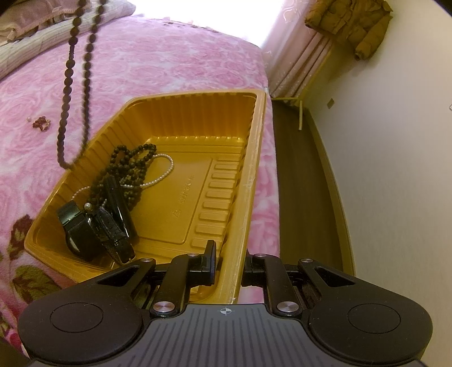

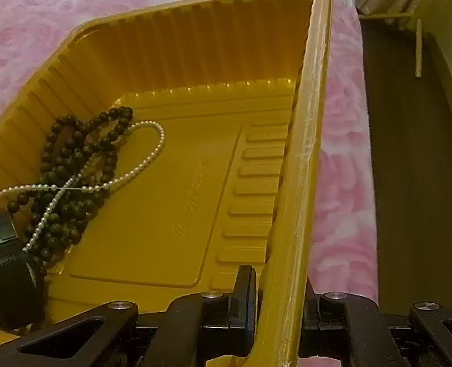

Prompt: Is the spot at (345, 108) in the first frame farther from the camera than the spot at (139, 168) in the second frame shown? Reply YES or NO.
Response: YES

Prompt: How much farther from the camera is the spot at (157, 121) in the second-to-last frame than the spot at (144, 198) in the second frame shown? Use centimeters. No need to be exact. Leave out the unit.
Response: 5

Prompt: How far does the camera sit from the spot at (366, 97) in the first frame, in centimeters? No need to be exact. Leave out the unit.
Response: 118

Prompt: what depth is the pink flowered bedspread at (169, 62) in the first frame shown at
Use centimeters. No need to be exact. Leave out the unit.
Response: 56

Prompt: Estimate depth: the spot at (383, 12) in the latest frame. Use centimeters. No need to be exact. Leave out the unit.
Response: 186

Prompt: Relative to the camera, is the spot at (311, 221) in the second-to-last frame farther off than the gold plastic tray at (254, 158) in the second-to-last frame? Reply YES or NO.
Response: YES

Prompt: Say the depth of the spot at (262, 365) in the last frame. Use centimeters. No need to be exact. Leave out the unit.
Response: 10

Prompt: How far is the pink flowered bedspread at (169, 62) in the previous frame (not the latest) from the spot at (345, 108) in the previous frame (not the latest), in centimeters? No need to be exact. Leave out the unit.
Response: 147

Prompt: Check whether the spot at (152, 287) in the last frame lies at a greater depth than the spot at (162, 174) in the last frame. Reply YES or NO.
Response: NO

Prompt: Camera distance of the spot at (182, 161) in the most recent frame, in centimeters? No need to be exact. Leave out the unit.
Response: 27

